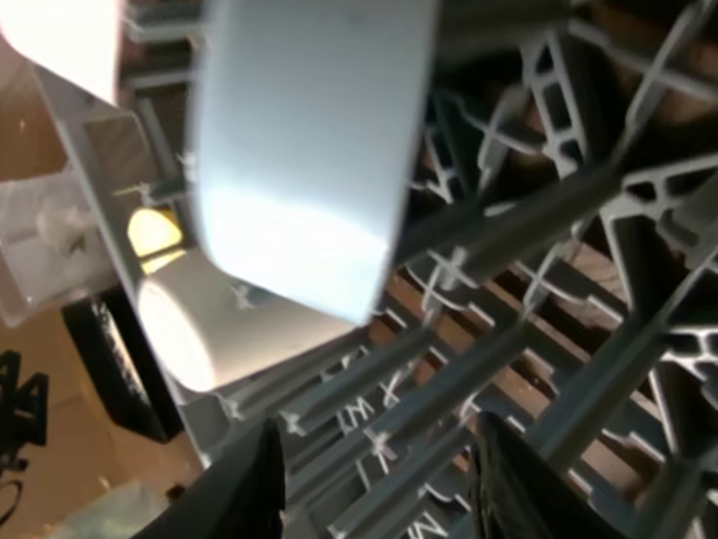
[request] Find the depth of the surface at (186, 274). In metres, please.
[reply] Around 0.223m.
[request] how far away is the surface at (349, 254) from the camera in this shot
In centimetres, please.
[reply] Around 12.8cm.
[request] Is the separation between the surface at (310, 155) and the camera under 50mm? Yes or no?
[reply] No.
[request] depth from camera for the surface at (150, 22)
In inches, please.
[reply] Around 7.5in.
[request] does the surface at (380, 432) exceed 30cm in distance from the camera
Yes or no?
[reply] No.
